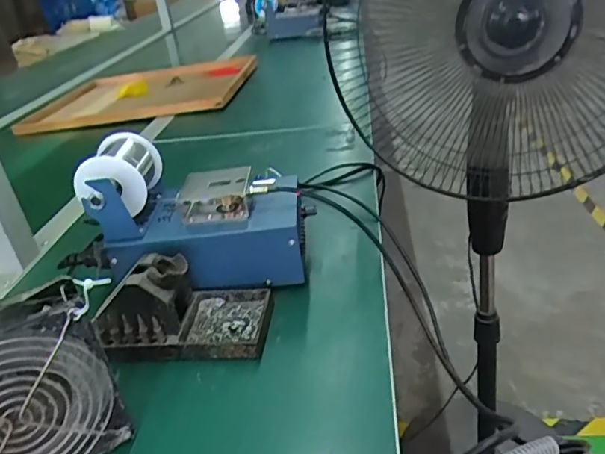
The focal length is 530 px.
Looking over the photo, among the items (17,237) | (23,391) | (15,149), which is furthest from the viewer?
(15,149)

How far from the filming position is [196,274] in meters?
0.497

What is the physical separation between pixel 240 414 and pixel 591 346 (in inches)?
51.84

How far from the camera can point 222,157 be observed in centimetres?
89.8

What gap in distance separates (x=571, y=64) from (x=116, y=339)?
52.2 centimetres

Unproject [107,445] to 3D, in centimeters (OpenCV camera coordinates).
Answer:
(-13.4, 15.0, 36.7)

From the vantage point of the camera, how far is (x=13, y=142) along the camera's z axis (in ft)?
3.607

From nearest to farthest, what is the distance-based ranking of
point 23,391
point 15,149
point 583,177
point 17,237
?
point 23,391, point 17,237, point 583,177, point 15,149

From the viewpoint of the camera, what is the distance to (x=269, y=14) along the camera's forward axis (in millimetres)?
1789

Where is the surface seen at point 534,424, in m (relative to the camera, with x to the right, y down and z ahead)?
(0.517, 0.440, 1.188)

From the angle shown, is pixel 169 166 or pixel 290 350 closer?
pixel 290 350

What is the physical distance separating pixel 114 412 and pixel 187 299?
12.9 centimetres

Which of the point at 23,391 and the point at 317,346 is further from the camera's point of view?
the point at 317,346

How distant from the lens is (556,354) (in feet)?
4.616

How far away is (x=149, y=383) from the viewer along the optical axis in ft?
1.366

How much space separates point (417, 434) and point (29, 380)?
3.390ft

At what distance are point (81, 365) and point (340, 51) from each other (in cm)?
46.3

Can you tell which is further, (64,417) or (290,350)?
(290,350)

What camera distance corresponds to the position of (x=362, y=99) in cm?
65.4

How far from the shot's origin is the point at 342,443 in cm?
35.7

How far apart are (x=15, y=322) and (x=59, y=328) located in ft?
0.084

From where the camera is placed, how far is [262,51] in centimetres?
200.3

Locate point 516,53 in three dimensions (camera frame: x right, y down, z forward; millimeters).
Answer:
(245, -199, 611)
